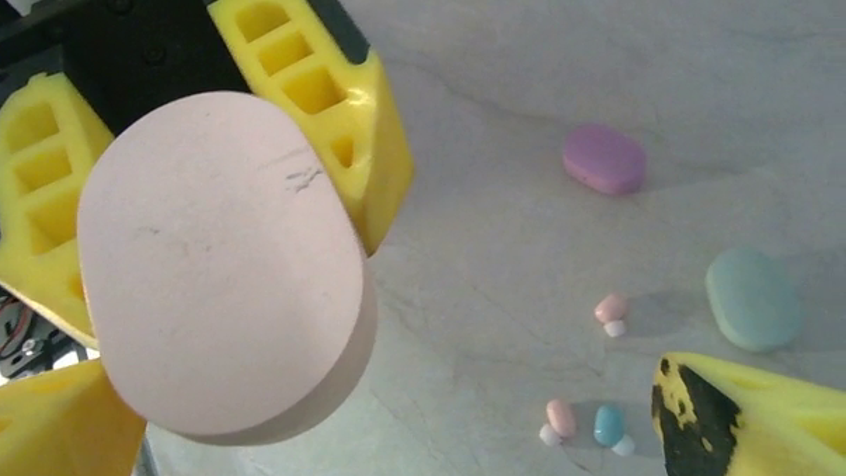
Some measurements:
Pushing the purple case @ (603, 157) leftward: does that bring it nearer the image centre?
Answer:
Yes.
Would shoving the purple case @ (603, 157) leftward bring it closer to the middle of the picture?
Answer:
Yes.
